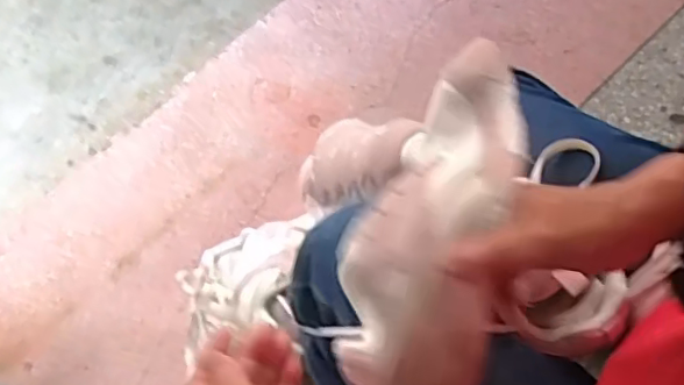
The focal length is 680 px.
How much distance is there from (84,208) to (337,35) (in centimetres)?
50.7

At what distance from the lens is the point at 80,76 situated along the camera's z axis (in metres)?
1.347

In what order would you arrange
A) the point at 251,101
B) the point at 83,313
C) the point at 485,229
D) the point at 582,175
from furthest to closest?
1. the point at 251,101
2. the point at 83,313
3. the point at 582,175
4. the point at 485,229

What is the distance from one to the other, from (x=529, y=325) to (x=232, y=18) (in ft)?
3.279

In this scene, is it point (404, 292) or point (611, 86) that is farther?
point (611, 86)

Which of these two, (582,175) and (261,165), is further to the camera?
(261,165)

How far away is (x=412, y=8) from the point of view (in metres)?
1.230

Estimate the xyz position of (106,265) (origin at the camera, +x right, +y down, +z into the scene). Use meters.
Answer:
(-0.354, 0.114, 1.096)

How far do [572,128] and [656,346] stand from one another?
0.190 meters

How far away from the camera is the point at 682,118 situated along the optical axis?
1091 millimetres

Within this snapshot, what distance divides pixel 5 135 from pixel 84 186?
245 millimetres

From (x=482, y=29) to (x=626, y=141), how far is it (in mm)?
691

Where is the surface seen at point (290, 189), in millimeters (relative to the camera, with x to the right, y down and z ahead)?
(-79, -4, 1123)

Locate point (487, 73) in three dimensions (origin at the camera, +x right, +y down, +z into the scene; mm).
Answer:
(89, -72, 412)

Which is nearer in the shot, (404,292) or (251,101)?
(404,292)

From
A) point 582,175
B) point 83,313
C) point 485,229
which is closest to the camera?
point 485,229

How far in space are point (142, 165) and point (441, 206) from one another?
872 millimetres

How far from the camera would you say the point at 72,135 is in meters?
1.272

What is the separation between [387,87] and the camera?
1.160 metres

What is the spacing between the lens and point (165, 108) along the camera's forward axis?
122.2cm

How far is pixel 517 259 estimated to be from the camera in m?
0.346

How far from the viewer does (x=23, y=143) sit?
1298mm

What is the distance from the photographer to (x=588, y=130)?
53.7 centimetres
